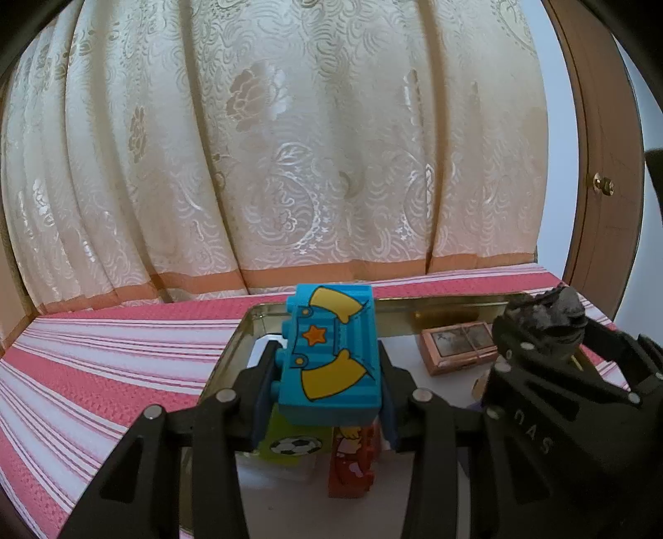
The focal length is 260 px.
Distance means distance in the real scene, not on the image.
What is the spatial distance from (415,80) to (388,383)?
1.061ft

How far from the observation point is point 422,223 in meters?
0.323

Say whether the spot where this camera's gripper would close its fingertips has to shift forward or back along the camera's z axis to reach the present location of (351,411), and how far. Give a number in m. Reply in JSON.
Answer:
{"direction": "back", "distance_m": 0.046}

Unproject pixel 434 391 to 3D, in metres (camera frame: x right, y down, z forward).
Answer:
(0.089, 0.087, 0.177)

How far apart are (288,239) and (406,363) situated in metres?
0.211

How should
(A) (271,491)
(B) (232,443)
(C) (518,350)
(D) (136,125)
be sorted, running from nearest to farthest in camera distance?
1. (B) (232,443)
2. (C) (518,350)
3. (A) (271,491)
4. (D) (136,125)

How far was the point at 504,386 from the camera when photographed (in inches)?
2.72

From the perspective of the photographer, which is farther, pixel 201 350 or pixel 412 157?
pixel 412 157

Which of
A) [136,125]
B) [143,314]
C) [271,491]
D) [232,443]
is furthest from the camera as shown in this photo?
[143,314]

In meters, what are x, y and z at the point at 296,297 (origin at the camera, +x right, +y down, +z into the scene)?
(-0.013, 0.007, 0.121)

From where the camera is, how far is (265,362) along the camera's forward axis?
9.7cm

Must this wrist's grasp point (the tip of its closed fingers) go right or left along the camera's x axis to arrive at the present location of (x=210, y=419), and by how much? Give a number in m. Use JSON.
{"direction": "left", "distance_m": 0.034}

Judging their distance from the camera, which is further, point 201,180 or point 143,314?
point 143,314

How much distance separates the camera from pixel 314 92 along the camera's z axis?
229 mm

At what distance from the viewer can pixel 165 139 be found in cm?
22.8

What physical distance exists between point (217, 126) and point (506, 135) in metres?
0.400

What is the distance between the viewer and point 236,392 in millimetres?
78

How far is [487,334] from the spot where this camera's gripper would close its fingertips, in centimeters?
17.0

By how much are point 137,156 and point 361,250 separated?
0.362 metres

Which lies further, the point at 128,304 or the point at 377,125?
the point at 128,304

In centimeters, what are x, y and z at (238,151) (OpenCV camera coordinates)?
(-10.4, -16.2, 26.7)

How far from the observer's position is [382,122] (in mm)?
256

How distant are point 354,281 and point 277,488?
0.289m

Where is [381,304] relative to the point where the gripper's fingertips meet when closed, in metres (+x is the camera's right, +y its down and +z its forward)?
(0.053, -0.015, 0.097)

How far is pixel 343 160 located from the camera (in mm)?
287

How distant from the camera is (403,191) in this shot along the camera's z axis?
302mm

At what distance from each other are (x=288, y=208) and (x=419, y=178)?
0.565 ft
